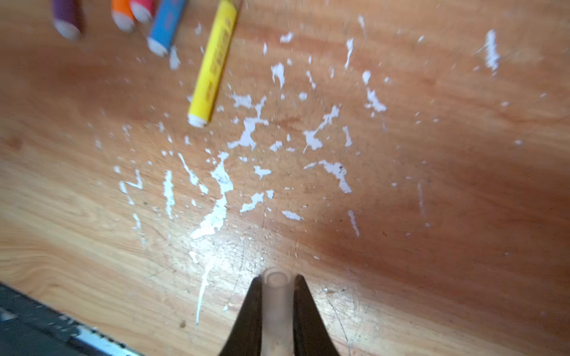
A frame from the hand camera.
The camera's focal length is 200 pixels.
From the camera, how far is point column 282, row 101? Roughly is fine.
17 centimetres
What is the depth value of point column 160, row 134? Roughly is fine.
18 centimetres
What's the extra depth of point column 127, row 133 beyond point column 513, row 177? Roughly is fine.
4 centimetres
